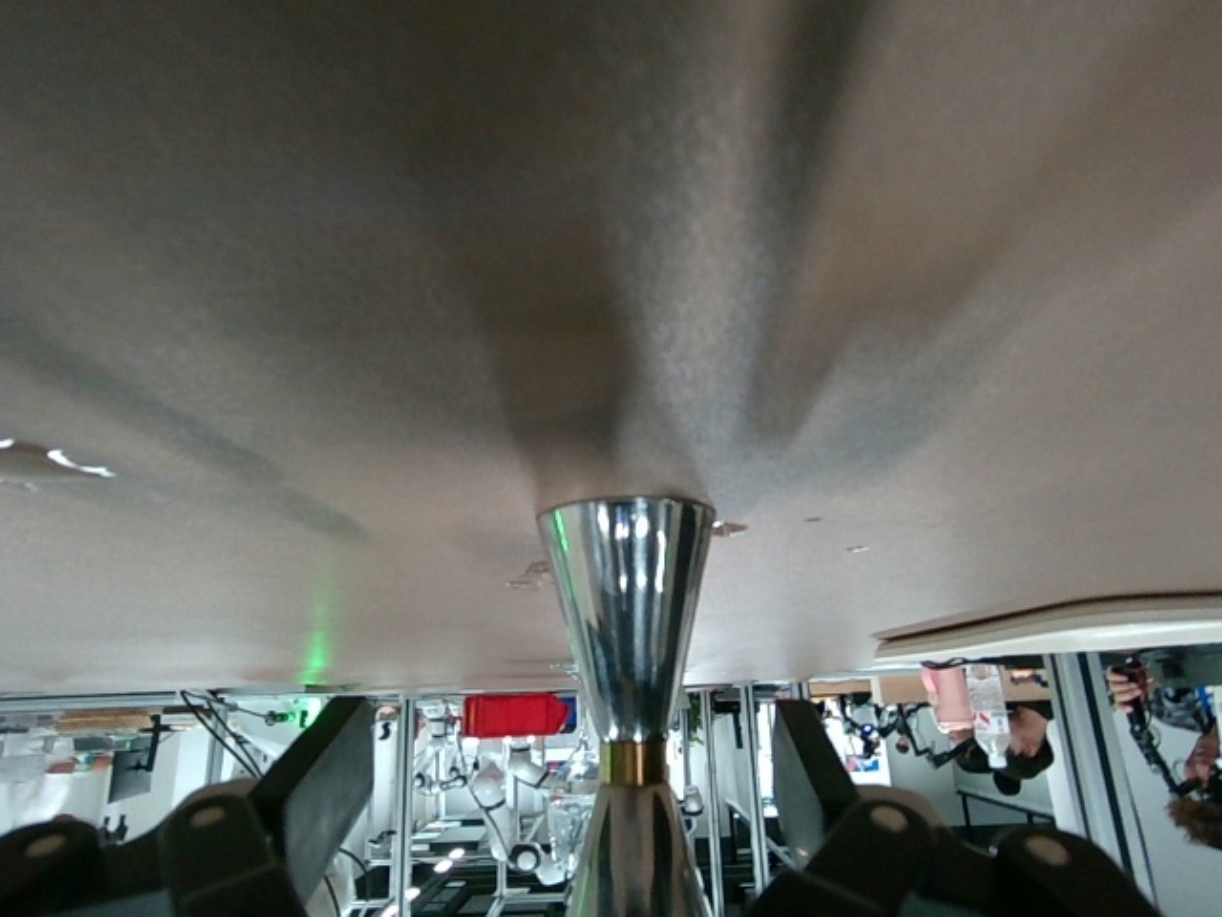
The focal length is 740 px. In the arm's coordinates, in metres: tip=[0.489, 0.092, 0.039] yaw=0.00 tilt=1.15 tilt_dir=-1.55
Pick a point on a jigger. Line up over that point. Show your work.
Jigger: pixel (627, 614)
Where the gripper would land: (562, 532)
Error right in the image ≈ 0.014 m
Error up in the image ≈ 0.019 m (as if seen from straight overhead; perspective puts the point's pixel below the landing spot)
Image right, in the arm's axes = (cos(yaw), sin(yaw)) = (cos(0.00), sin(0.00)) = (1.000, 0.000)
Image up, in the arm's axes = (-sin(yaw), cos(yaw)) = (0.000, 1.000)
Move = error right · image right + error up · image up = 0.014 · (1.000, 0.000) + 0.019 · (0.000, 1.000) = (0.014, 0.019) m
Target = tip + move = (0.489, 0.092) + (0.014, 0.019) = (0.503, 0.111) m
Distance to move = √(0.014² + 0.019²) = 0.024 m
Lined up before moving (within 0.02 m)? 0.024 ≥ 0.02, so no
